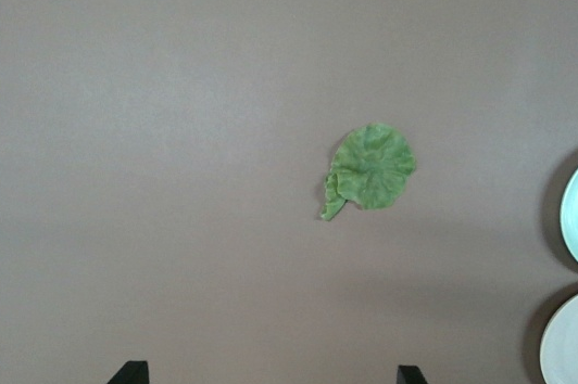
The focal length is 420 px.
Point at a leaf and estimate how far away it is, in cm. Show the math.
Position in the image: (373, 167)
Opposite edges: (333, 160), (399, 195)
Size in pixels = √((399 - 333)² + (195 - 160)²) = 75 px
Actual size ≈ 10.3 cm
Distance from the camera = focal length × actual size / size in pixels = 420 × 10.3 / 75 = 57.7 cm
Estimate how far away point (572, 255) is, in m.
0.562
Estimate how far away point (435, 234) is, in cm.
59.0
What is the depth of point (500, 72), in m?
0.554
